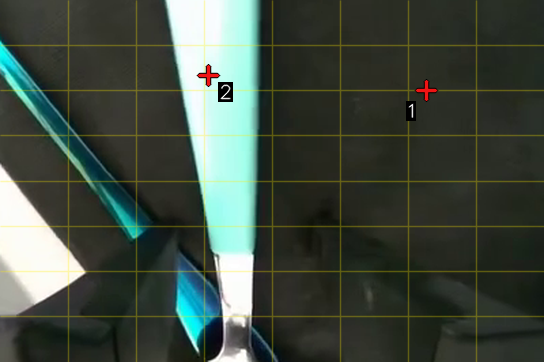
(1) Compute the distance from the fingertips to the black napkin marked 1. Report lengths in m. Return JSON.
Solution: {"result_m": 0.052}
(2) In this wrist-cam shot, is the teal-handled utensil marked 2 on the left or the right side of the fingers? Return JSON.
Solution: {"result": "left"}
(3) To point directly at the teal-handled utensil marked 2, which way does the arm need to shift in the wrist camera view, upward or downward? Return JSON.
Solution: {"result": "up"}
